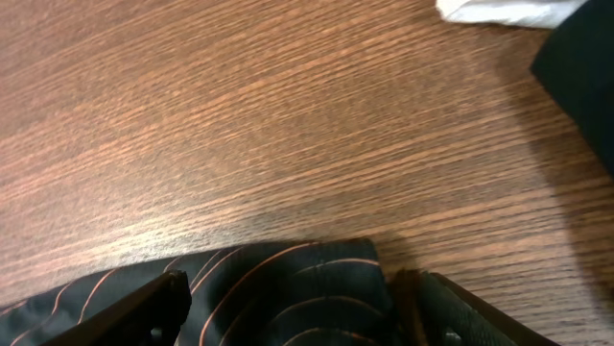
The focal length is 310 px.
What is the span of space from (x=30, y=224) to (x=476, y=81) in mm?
208

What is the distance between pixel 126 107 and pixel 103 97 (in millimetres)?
17

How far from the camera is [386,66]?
12.0cm

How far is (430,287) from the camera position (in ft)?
0.290

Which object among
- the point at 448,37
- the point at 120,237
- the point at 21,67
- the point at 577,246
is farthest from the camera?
the point at 21,67

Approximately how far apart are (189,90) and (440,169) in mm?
112

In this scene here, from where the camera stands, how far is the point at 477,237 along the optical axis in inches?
3.94

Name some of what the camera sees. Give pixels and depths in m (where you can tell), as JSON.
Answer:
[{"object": "black garment", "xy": [585, 66], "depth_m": 0.086}, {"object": "white cloth", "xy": [499, 10]}]

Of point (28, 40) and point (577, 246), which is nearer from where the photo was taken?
point (577, 246)

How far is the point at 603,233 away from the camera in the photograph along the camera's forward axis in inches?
3.61

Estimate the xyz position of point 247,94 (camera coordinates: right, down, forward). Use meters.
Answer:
(-0.024, -0.033, 0.133)

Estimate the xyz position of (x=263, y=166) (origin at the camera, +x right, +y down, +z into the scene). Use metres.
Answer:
(-0.016, -0.002, 0.125)

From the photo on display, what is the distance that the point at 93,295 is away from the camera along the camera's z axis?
133mm

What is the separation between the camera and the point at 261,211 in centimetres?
12.1

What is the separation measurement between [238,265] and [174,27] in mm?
119

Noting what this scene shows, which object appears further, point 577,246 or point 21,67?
point 21,67

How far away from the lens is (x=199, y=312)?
11.7 centimetres

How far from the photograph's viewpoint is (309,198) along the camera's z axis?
11.7cm
